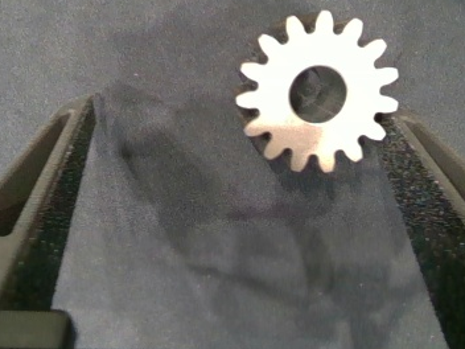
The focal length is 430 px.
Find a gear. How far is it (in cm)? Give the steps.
Position in the image: (322, 48)
Endpoints: (317, 16), (317, 157)
Apparent size = 157 - 16 = 141 px
Physical size: about 3.7 cm
Distance from the camera = focal length * physical size / apparent size = 430 * 3.7 / 141 = 11.3 cm
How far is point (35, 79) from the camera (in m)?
0.133
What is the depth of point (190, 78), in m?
0.134
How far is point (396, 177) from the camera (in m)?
0.112
